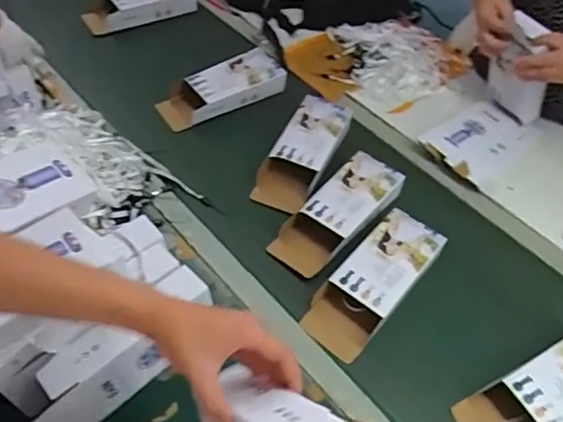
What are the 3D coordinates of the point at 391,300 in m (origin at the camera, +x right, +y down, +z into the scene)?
(0.158, 0.128, 0.750)

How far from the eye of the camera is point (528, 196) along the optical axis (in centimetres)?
93.0

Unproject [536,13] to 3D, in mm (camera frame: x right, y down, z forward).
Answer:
(470, -364, 957)

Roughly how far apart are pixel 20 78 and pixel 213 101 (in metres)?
0.353

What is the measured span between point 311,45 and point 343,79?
0.124 metres

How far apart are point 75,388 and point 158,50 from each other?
1.023 m

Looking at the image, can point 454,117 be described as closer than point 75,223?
No

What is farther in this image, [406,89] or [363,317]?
[406,89]

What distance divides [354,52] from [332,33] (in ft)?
0.305

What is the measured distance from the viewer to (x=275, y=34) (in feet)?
3.933

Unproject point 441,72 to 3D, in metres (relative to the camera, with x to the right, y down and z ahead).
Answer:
(0.351, -0.305, 1.145)

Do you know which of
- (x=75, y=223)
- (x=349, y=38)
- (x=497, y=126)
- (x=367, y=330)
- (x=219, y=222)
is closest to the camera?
(x=75, y=223)

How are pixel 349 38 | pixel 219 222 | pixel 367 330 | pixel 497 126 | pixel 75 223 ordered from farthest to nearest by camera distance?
pixel 349 38, pixel 497 126, pixel 219 222, pixel 367 330, pixel 75 223

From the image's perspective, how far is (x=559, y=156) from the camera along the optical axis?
0.988 m

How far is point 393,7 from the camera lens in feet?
4.205

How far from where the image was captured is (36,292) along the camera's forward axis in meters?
0.396

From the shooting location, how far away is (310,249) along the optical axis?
0.825 m

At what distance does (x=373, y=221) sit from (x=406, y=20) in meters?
0.648

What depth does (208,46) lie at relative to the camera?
136.1 centimetres

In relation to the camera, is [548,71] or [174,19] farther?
[174,19]

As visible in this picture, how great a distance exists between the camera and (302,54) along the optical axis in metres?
1.166

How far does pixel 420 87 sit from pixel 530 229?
397 millimetres

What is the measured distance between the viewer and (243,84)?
3.357 feet
